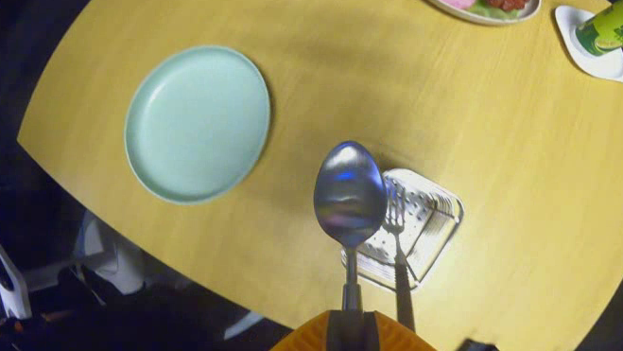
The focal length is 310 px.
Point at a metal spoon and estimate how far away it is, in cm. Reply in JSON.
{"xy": [351, 193], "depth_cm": 15.7}
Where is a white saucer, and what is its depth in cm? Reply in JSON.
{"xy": [569, 20], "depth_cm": 30.6}
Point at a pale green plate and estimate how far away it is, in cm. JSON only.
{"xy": [199, 105], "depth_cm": 32.9}
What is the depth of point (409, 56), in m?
0.328
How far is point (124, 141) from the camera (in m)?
0.312
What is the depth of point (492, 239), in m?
0.325
